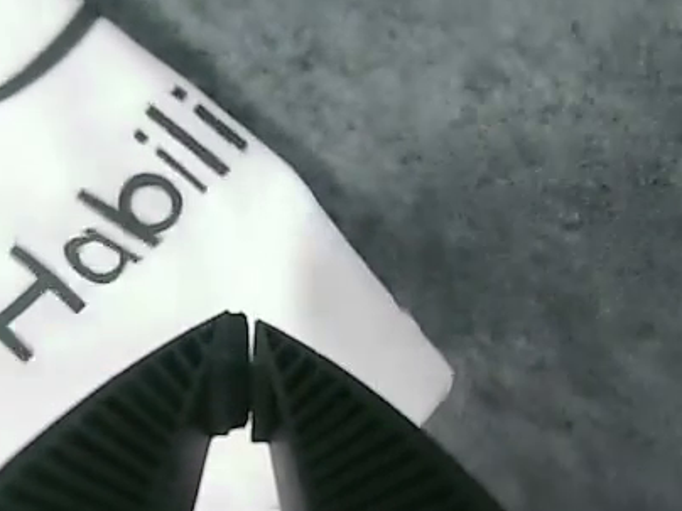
### Under 9.1 centimetres from the camera, point (115, 81)? (Y/N)
N.

### Which has the lower depth value, point (211, 145) or point (613, 324)?
Point (211, 145).

### How far back from the lens is point (21, 43)? Roughly is fine. Spell it out.
Thirteen centimetres.

### What distance separates point (544, 189) from the camera? Roughly is fine. Spell it out.
Sixteen centimetres.

### If I'm looking through this camera, how far away is point (113, 21)? Roughly is fine. Spell it out.
Fourteen centimetres.

### What's the range from the camera to point (107, 228)? Roughly is fine. Spell it out.
Fifteen centimetres.

